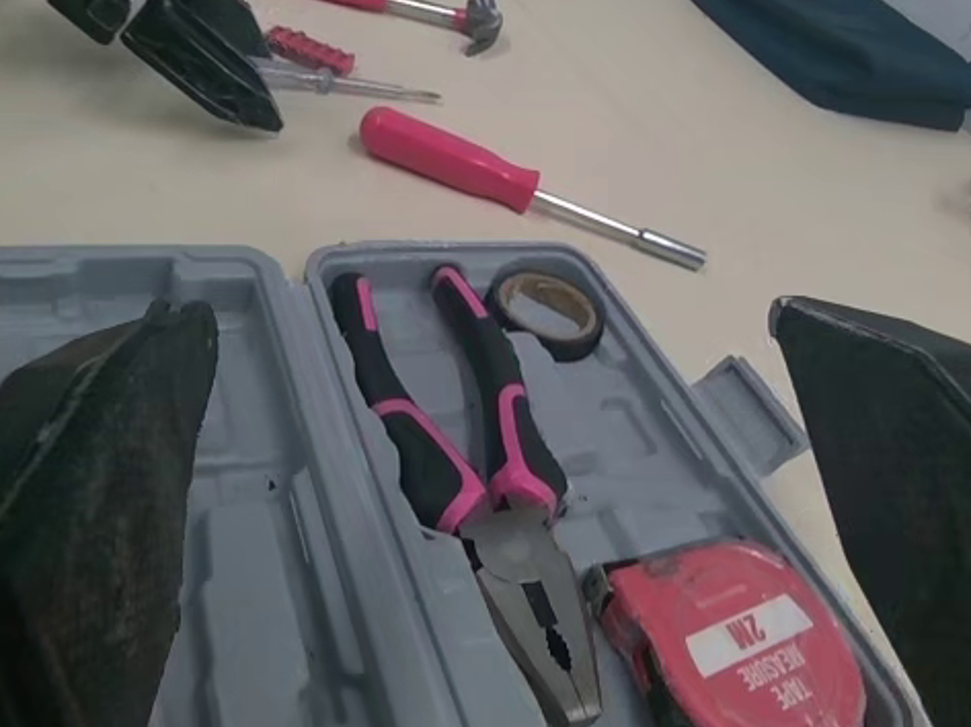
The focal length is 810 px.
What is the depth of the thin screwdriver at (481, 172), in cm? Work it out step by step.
True size: about 17.1 cm
Endpoints: (361, 124), (704, 261)
Size in pixels = sqrt((704 - 361)^2 + (261 - 124)^2) = 369 px
Distance = focal length * true size / size in pixels = 810 * 17.1 / 369 = 37.5 cm
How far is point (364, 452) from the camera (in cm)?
22.5
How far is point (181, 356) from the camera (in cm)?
8.6
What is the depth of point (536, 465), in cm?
23.3
